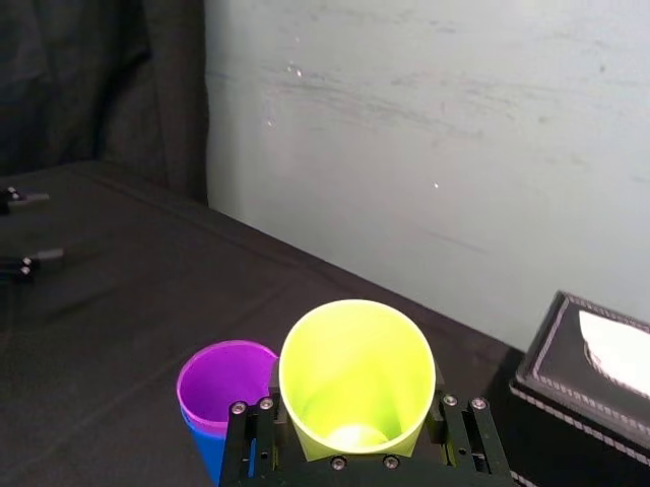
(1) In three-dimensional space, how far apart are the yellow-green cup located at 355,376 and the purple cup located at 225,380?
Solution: approx 12.7 centimetres
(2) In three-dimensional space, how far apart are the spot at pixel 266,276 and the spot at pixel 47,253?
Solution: approx 22.6 centimetres
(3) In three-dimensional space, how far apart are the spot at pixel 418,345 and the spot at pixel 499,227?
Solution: approx 53.1 centimetres
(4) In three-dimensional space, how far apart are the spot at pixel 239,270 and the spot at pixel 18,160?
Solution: approx 52.3 centimetres
